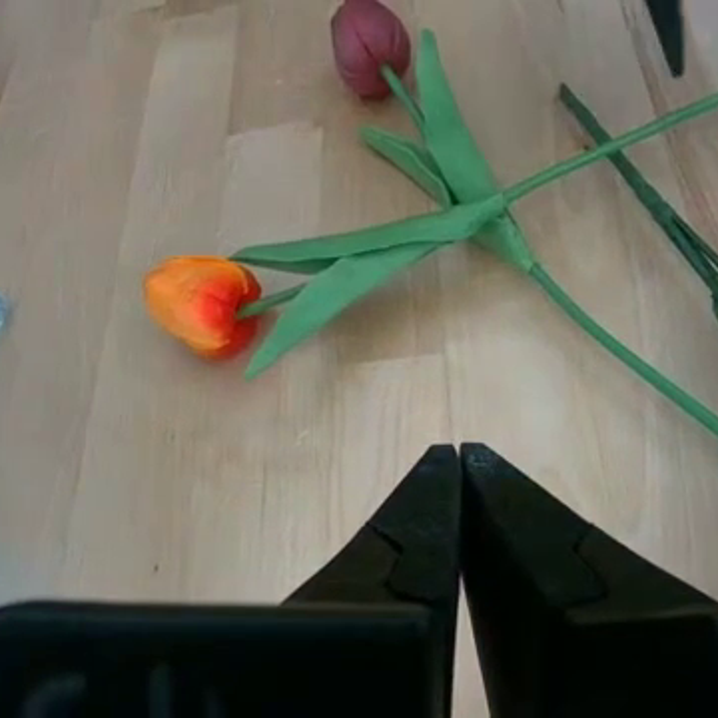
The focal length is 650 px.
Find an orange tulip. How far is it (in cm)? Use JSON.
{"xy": [204, 300], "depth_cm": 23.1}
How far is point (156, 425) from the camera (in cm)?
24.6
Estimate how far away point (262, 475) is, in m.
0.23
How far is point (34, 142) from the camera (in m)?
0.34
